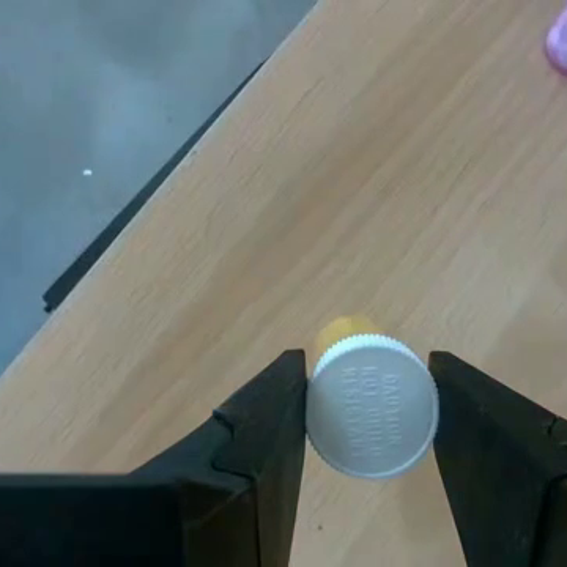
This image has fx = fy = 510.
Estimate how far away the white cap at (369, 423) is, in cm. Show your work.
True span ≈ 2.6 cm
Endpoints: (360, 475), (385, 334)
Span in pixels = √((385 - 360)² + (475 - 334)²) = 143 px
Depth = focal length × true span / span in pixels = 510 × 2.6 / 143 = 9.3 cm
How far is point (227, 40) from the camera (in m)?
1.204
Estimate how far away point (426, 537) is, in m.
0.148
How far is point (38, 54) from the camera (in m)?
1.200
